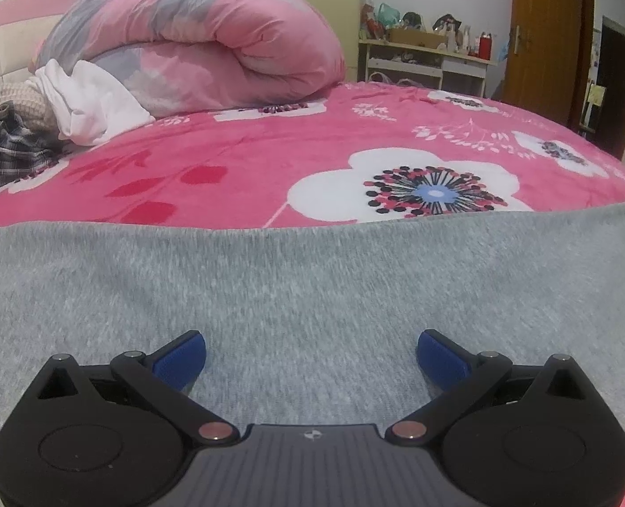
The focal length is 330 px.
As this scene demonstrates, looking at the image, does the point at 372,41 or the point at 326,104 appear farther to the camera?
the point at 372,41

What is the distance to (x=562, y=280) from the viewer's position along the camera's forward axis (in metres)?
0.171

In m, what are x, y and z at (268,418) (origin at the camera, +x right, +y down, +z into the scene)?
(-0.016, 0.061, 0.111)

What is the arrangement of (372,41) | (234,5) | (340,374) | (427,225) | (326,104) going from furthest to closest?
1. (372,41)
2. (326,104)
3. (234,5)
4. (427,225)
5. (340,374)

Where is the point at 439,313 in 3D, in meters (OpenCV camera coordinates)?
(0.064, 0.030, 0.156)

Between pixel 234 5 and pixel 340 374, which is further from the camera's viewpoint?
pixel 234 5

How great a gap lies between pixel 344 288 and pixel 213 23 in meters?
0.554

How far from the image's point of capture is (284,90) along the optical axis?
0.584m

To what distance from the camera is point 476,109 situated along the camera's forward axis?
2.455ft

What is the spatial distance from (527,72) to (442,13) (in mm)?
669

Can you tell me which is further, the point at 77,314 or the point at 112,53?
the point at 112,53

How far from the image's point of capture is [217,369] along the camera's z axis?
0.129 m

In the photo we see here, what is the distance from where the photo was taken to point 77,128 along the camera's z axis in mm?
383

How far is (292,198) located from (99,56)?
63.1cm

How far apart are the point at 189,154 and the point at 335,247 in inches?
10.50

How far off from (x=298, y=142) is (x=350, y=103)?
0.292 metres

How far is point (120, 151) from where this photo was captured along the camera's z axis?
1.337 ft

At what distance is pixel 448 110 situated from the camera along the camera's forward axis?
62.2 centimetres

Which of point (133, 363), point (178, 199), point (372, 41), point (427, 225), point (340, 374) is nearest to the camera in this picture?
point (133, 363)

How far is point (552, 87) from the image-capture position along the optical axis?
5.169 ft

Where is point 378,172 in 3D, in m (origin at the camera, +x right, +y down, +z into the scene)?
(0.067, -0.082, 0.326)

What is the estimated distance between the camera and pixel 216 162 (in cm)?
34.9
